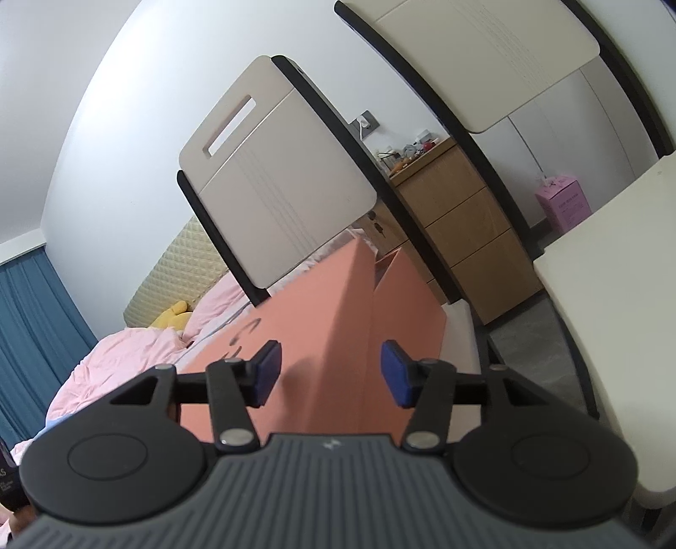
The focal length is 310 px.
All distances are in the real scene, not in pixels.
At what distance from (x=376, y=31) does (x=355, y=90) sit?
0.90 m

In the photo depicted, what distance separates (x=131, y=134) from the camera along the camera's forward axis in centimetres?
156.9

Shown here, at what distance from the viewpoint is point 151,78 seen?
4.609 ft

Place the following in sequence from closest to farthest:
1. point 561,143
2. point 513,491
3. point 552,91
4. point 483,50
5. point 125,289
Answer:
point 513,491 → point 483,50 → point 552,91 → point 561,143 → point 125,289

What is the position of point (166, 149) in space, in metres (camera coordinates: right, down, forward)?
(-0.918, -0.697, 1.522)

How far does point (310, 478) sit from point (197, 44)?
1.90 meters

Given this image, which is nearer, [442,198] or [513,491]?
[513,491]

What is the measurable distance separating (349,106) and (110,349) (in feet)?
4.67

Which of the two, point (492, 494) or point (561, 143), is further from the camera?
point (561, 143)

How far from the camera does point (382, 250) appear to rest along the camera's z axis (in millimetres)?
930

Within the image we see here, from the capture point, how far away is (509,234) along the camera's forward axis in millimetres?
836

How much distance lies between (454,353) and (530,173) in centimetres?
113.7

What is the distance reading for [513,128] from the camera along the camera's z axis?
104.2 cm

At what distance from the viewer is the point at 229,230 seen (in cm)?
57.7

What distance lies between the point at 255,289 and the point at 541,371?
73.1 centimetres

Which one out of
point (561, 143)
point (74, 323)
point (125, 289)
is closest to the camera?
point (561, 143)

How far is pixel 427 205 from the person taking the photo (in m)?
0.85

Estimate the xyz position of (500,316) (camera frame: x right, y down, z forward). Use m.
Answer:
(0.604, 0.155, 0.991)

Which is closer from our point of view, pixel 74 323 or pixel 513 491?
pixel 513 491

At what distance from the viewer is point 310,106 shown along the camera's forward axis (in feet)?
1.46

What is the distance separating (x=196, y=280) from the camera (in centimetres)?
159.4

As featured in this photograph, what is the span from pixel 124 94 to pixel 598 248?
2.35 m

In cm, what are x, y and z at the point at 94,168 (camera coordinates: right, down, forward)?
(-172.8, -76.8, 175.9)
